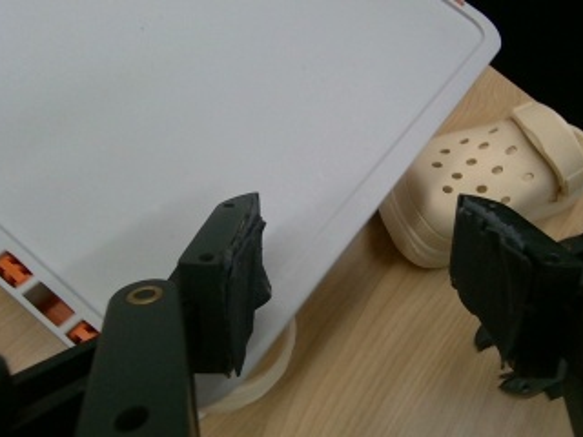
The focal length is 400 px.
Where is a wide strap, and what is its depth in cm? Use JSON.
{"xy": [545, 128], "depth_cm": 30.2}
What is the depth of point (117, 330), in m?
0.059
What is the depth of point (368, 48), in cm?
18.1
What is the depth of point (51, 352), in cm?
23.5
